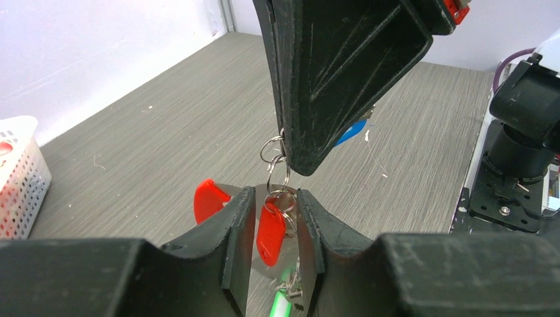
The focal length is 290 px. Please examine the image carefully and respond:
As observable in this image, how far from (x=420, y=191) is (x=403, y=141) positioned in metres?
0.102

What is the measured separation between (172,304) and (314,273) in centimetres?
4.2

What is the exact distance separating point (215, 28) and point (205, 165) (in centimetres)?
57.2

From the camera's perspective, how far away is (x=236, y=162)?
0.466m

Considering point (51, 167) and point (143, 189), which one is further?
point (51, 167)

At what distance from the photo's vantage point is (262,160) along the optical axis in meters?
0.461

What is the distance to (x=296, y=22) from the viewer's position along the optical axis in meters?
0.099

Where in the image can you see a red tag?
(271, 232)

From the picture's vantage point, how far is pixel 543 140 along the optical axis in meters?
0.298

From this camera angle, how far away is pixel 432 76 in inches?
22.66

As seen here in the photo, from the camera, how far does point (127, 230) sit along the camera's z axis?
0.394 metres

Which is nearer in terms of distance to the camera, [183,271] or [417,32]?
[183,271]

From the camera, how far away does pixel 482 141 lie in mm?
434

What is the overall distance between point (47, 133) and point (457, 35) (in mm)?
864

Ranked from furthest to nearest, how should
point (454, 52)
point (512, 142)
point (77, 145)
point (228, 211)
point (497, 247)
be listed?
point (454, 52) → point (77, 145) → point (512, 142) → point (228, 211) → point (497, 247)

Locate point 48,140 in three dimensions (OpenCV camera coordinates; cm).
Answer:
(-47.2, -4.1, 57.6)

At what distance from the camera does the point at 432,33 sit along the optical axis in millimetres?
115

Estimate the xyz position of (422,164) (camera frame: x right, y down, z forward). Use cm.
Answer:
(21.0, 0.6, 41.7)
